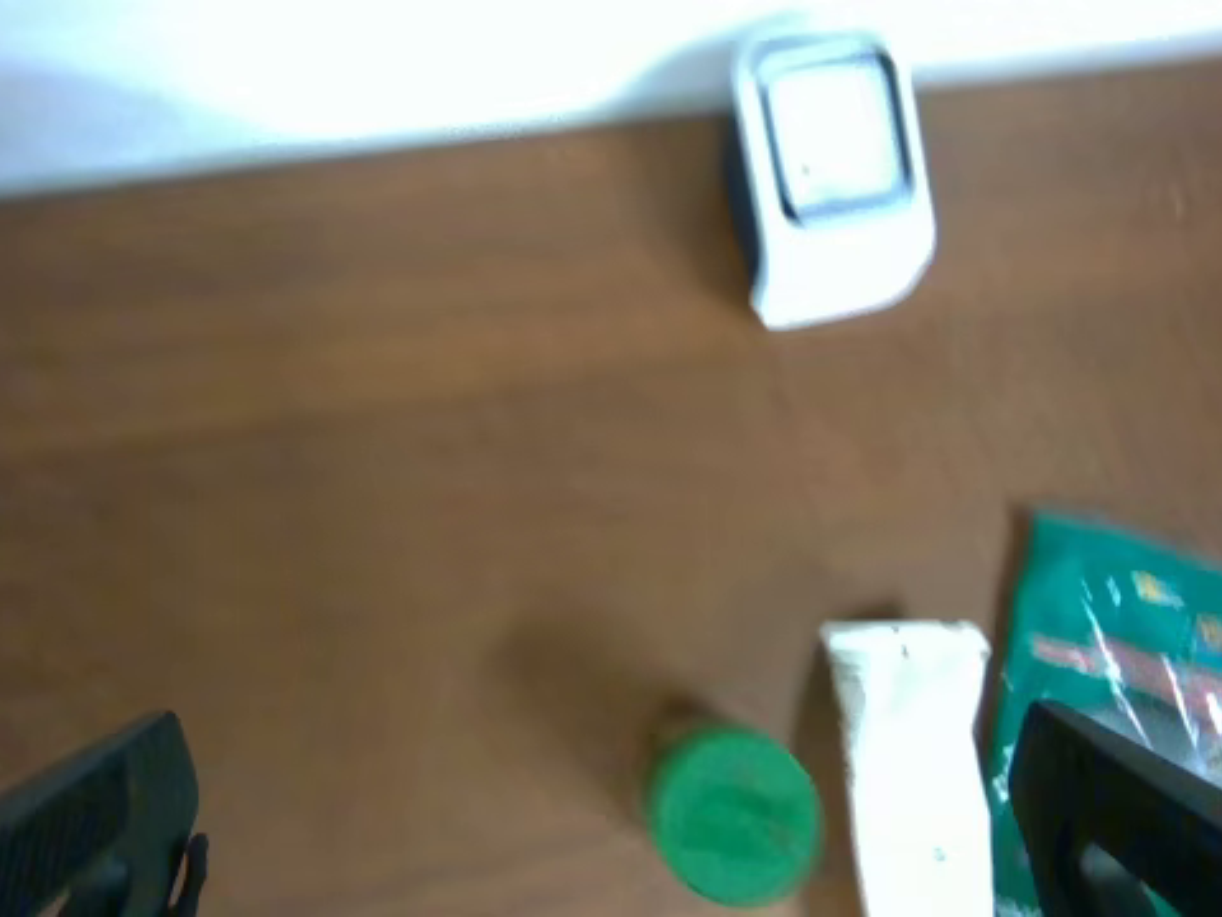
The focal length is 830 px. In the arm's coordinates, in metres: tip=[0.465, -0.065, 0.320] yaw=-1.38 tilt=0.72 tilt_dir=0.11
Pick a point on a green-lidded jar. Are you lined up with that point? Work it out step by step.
Green-lidded jar: at (734, 801)
Where the gripper would land if it went straight down: (560, 694)
Offset right in the picture: about 0.069 m
Offset up in the picture: about -0.040 m
Picture right, in the arm's axes = (cos(yaw), sin(yaw)) = (cos(-1.38), sin(-1.38)) = (0.190, -0.982)
Picture up, in the arm's axes = (-sin(yaw), cos(yaw)) = (0.982, 0.190)
Move = offset right * picture right + offset up * picture up = 0.069 * (0.190, -0.982) + (-0.040) * (0.982, 0.190) = (-0.026, -0.075) m
Target = tip + move = (0.465, -0.065) + (-0.026, -0.075) = (0.439, -0.140) m
Length of the move = sqrt((-0.026)^2 + (-0.075)^2) = 0.079 m
Lined up (within 0.02 m)? 0.079 >= 0.02, so no
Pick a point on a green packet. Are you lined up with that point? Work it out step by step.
Green packet: at (1174, 648)
Where the gripper would land if it went straight down: (560, 694)
Offset right in the picture: about 0.303 m
Offset up in the picture: about 0.023 m
Picture right, in the arm's axes = (cos(yaw), sin(yaw)) = (cos(-1.38), sin(-1.38)) = (0.190, -0.982)
Picture up, in the arm's axes = (-sin(yaw), cos(yaw)) = (0.982, 0.190)
Move = offset right * picture right + offset up * picture up = 0.303 * (0.190, -0.982) + 0.023 * (0.982, 0.190) = (0.080, -0.293) m
Target = tip + move = (0.465, -0.065) + (0.080, -0.293) = (0.545, -0.358) m
Length of the move = sqrt(0.080^2 + (-0.293)^2) = 0.304 m
Lined up (within 0.02 m)? 0.304 >= 0.02, so no
